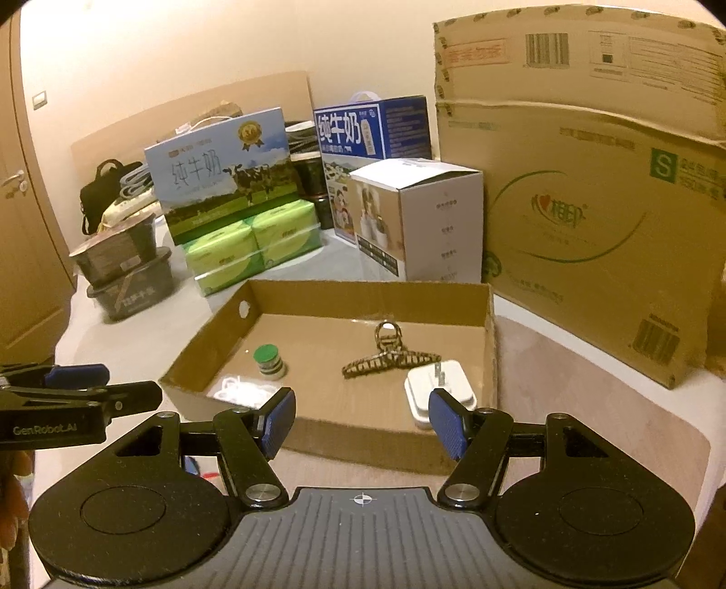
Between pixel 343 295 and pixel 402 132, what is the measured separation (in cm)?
25.5

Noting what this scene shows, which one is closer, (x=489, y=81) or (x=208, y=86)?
(x=489, y=81)

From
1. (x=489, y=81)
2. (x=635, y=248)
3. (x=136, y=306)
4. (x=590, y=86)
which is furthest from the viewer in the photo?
(x=136, y=306)

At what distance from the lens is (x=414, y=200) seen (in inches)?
14.06

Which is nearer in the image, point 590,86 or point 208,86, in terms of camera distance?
point 590,86

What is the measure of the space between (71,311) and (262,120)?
699 millimetres

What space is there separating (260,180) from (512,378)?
553mm

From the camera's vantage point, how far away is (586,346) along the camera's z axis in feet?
1.162

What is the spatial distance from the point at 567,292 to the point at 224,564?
0.426m

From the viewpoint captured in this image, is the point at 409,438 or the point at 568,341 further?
the point at 568,341

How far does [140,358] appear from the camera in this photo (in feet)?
1.500

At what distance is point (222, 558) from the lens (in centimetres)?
3.9

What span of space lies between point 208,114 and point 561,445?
1.699 metres

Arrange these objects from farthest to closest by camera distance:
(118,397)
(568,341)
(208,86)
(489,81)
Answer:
(208,86) → (568,341) → (489,81) → (118,397)

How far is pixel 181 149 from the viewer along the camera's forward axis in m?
0.489

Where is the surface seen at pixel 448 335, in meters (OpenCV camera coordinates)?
(0.106, 0.028, 0.411)

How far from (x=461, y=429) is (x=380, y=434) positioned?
6.45 inches

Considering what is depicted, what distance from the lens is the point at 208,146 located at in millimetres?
514

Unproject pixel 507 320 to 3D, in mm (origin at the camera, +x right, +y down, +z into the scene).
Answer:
(190, 8, 419)

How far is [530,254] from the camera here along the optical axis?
386 millimetres

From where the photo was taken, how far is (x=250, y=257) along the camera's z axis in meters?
0.597

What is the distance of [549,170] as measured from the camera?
1.009 ft

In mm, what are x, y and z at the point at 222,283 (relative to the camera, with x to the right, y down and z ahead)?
(-256, -55, 584)
